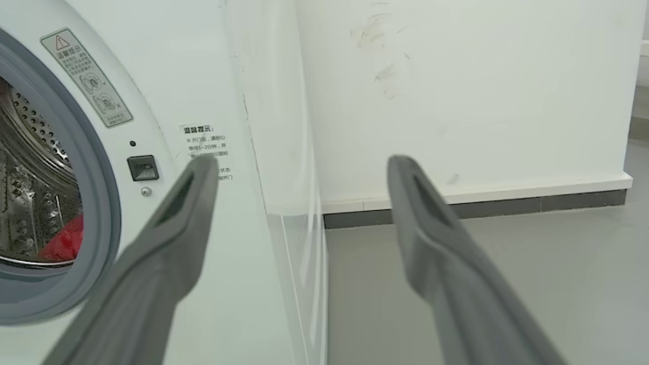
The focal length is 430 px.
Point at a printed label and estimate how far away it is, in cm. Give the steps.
Location: (62, 44)
Edges: (53, 34), (123, 122)
Span in pixels = sqrt((123 - 53)^2 + (122 - 34)^2) = 112 px
Physical span: about 8.2 cm
Depth = focal length * physical span / span in pixels = 430 * 8.2 / 112 = 31.5 cm
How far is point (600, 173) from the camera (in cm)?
93.7
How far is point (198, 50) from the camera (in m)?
0.296
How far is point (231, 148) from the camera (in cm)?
32.5
